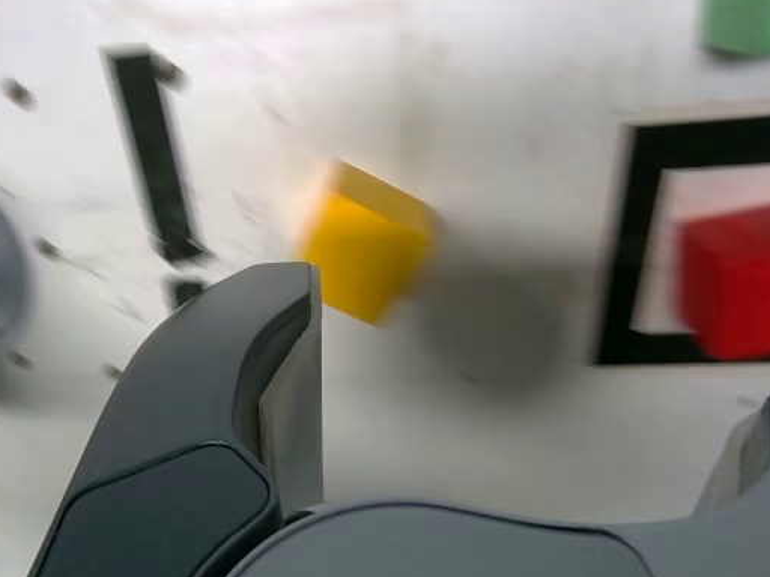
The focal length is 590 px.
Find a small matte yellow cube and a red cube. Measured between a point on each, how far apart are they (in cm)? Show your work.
Small matte yellow cube: at (369, 241), depth: about 20.1 cm
Red cube: at (730, 253), depth: about 20.0 cm
Difference in the image plane: about 12.4 cm
Depth difference = 20.1 - 20.0 = 0.1 cm
Straight-line distance = sqrt(difference in the image plane^2 + depth difference^2) = sqrt(12.4^2 + 0.1^2) = 12.4 cm
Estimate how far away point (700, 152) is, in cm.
21.0
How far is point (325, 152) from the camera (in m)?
0.228
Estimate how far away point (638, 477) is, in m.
0.290
